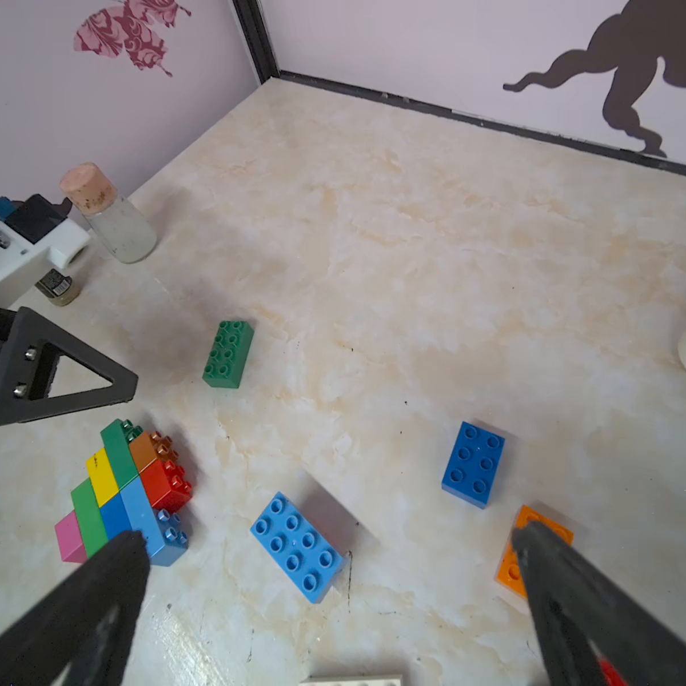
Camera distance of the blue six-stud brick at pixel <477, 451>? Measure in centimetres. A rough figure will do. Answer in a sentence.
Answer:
The depth of the blue six-stud brick at pixel <477, 451> is 29 cm.
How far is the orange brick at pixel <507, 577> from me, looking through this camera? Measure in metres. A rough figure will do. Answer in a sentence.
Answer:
In camera coordinates, the orange brick at pixel <507, 577> has a depth of 0.25 m.
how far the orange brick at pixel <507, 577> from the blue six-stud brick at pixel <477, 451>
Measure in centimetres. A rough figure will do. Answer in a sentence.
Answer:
The real-world distance between the orange brick at pixel <507, 577> and the blue six-stud brick at pixel <477, 451> is approximately 8 cm.
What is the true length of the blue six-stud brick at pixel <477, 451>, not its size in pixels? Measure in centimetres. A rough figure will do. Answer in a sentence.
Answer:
The true length of the blue six-stud brick at pixel <477, 451>, not its pixel size, is 5 cm.
